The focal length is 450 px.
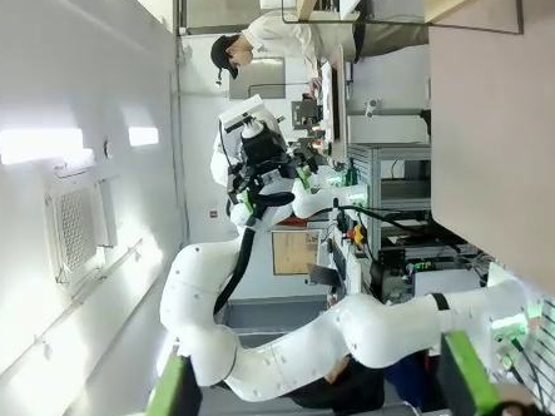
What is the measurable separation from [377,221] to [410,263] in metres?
0.336

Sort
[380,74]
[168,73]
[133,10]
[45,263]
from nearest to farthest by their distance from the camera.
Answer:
[45,263] < [133,10] < [380,74] < [168,73]

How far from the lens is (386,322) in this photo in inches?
31.89

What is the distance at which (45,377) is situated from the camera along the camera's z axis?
7.498 ft

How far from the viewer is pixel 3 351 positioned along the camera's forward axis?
75.84 inches

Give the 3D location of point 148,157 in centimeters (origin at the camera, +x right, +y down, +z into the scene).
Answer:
(-131.4, -51.5, 443.8)

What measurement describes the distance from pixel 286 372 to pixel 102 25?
3207mm

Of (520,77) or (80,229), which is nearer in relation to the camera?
(520,77)

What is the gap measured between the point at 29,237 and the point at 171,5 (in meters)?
3.602

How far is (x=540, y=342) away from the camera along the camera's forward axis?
0.764 metres

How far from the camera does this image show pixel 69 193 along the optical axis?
281.8 centimetres

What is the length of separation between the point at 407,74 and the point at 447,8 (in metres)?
4.227

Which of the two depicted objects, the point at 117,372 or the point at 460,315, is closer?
the point at 460,315

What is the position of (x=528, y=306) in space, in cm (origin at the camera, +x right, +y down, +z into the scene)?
(50.9, 20.1, 80.5)

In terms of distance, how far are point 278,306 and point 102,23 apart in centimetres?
385.1

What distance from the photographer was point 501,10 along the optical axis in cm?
61.6

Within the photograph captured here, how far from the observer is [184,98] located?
5.439 meters

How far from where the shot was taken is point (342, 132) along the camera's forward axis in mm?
2220

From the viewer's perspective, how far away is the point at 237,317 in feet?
17.840

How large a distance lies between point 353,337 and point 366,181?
1614mm

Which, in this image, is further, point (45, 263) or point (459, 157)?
point (45, 263)

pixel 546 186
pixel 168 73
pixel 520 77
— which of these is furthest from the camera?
pixel 168 73

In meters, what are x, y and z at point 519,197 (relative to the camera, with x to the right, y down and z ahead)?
(0.373, -0.017, 0.628)
